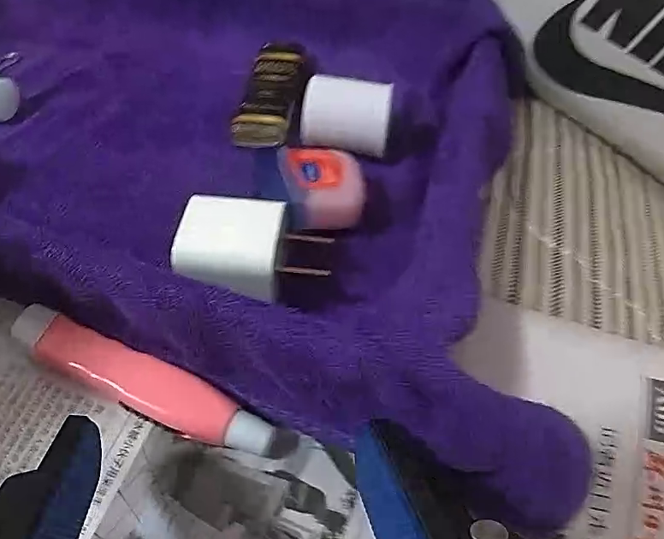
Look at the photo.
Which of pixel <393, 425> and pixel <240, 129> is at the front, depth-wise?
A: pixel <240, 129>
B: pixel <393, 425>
B
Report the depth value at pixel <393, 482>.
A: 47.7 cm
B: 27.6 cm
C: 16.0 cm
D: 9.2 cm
D
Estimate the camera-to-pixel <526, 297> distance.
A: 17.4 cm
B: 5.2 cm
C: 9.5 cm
A
